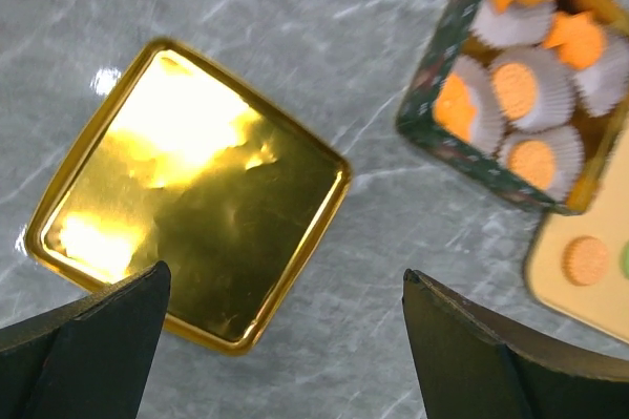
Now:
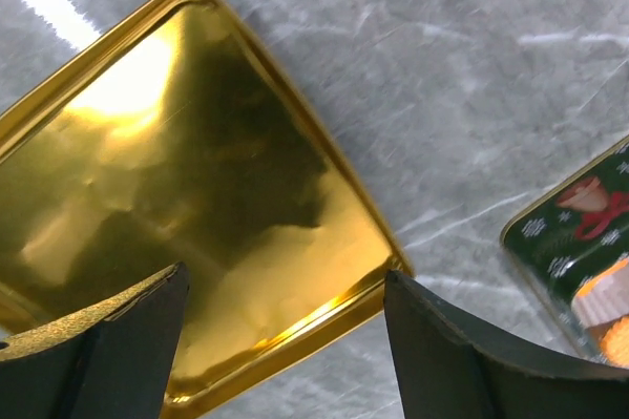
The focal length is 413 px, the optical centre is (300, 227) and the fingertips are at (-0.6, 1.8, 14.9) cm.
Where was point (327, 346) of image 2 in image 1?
[324, 254]
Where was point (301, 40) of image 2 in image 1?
[222, 53]
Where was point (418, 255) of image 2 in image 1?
[351, 160]
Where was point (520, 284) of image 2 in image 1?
[430, 160]
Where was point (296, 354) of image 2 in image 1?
[299, 269]
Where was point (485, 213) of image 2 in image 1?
[376, 117]
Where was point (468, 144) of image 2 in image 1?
[340, 79]
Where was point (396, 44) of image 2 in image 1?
[271, 40]
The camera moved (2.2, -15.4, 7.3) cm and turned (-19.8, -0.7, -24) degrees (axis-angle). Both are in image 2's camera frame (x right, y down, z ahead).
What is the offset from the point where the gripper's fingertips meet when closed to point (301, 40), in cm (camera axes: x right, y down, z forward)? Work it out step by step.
Same point in image 1: (222, 53)
Lens distortion: small
Without the rotation = (222, 53) rotated by (19.8, 0.7, 24) degrees = (340, -171)
Parallax in y = -171 - 40 = -211 px
Pixels from centre = -171 - 227 = -398 px
Depth = (focal length * move down - pixels from centre * move ahead) / parallax = (413 * (-15.4) - (-398) * 7.3) / (-211) = (-6360.2 - (-2905.4)) / (-211) = -3454.8 / (-211) = 16.4 cm
Right of the camera = (x - centre x) * depth / focal length = (301 - 300) * 16.4 / 413 = 0.0 cm
Down from the camera = (y - centre y) * depth / focal length = (40 - 227) * 16.4 / 413 = -7.4 cm
Offset = (right, down, depth) - fingertips = (0.0, -7.4, 16.4) - (-0.6, 1.8, 14.9) = (0.6, -9.2, 1.5) cm
Between the fingers? no
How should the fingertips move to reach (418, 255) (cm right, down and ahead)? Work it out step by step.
Same point in image 1: (351, 160)
Lens distortion: small
Without the rotation = (351, 160) rotated by (19.8, 0.7, 24) degrees = (420, 35)
Parallax in y = 35 - 255 = -220 px
Pixels from centre = 35 - 227 = -192 px
Depth = (focal length * move down - pixels from centre * move ahead) / parallax = (413 * (-15.4) - (-192) * 7.3) / (-220) = (-6360.2 - (-1401.6)) / (-220) = -4958.6 / (-220) = 22.5 cm
Right of the camera = (x - centre x) * depth / focal length = (418 - 300) * 22.5 / 413 = 6.4 cm
Down from the camera = (y - centre y) * depth / focal length = (255 - 227) * 22.5 / 413 = 1.5 cm
Offset = (right, down, depth) - fingertips = (6.4, 1.5, 22.5) - (-0.6, 1.8, 14.9) = (7.0, -0.3, 7.6) cm
Between the fingers? no
